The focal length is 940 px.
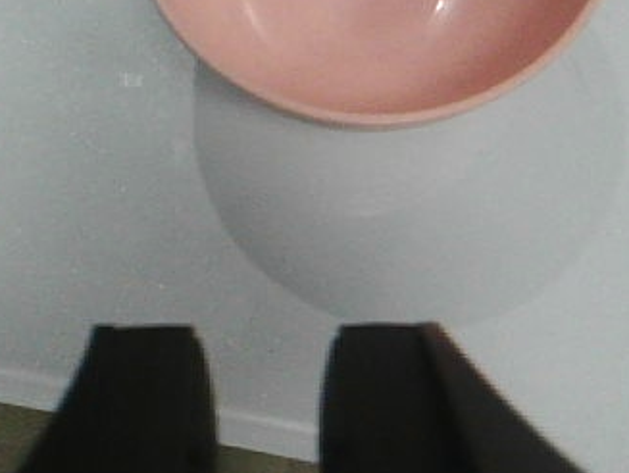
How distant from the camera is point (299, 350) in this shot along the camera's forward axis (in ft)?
0.952

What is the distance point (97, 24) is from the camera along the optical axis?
0.309m

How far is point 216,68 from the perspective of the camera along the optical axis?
24.3 cm

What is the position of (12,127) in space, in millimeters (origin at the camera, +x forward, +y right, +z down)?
(301, -98, -35)

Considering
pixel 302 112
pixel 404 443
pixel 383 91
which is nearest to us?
pixel 404 443

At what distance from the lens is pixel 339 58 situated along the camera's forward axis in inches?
11.68

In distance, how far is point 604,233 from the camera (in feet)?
0.988

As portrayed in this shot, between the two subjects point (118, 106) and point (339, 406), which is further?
point (118, 106)

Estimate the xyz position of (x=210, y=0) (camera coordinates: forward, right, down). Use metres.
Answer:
(0.282, -0.031, -0.072)

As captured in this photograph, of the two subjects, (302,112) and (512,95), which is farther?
(512,95)

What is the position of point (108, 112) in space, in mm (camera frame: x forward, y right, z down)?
(303, -67, -40)

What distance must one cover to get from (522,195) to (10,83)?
0.169 meters

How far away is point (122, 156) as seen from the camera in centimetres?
30.0

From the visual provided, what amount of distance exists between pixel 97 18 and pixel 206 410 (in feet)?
0.771

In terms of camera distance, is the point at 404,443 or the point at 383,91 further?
the point at 383,91

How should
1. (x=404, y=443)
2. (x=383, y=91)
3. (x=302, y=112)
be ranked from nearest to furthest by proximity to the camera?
1. (x=404, y=443)
2. (x=302, y=112)
3. (x=383, y=91)

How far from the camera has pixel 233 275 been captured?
0.294 metres

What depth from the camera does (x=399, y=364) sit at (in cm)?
10.3

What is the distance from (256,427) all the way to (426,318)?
6.0 cm

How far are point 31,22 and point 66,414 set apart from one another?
24.4 cm

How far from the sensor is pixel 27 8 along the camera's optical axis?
1.014 ft

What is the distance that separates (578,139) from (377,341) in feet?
0.713

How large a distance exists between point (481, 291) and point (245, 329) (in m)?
0.073
